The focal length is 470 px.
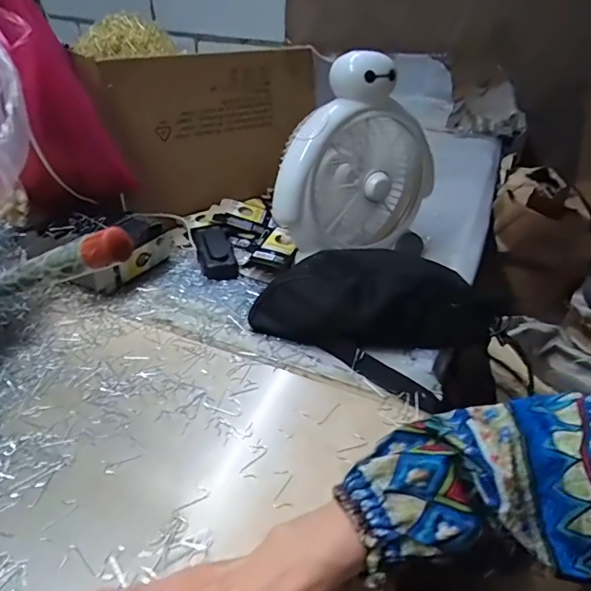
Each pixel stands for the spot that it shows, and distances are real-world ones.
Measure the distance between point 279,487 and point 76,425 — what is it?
0.206 m

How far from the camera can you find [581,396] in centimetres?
32.5

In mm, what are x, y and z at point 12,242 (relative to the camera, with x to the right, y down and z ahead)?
(-335, -63, 550)

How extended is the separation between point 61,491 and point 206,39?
1797 millimetres

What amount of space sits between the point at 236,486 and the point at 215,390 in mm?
113

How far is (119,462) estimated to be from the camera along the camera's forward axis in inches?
16.38

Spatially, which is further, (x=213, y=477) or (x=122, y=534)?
(x=213, y=477)

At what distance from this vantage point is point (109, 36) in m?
0.972

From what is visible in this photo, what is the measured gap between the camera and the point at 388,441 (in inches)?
13.59

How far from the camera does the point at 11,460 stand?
0.411 m

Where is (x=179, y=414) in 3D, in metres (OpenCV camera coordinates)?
(-0.115, 0.118, 0.462)

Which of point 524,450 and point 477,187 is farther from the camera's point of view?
point 477,187

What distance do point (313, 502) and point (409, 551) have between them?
10.5cm

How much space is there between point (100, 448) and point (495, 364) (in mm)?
529

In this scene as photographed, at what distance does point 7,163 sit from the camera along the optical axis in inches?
19.51

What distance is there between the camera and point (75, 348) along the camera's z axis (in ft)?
1.749

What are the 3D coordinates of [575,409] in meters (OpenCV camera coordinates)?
(0.192, 0.078, 0.318)

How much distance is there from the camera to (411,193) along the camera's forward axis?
71.7 centimetres

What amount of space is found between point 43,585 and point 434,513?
28.0 centimetres

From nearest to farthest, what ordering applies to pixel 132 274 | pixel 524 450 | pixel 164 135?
pixel 524 450
pixel 132 274
pixel 164 135

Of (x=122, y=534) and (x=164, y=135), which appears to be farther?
(x=164, y=135)

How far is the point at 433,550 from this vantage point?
0.303 meters

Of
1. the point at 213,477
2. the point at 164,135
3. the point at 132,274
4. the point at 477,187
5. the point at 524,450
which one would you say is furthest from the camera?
the point at 477,187
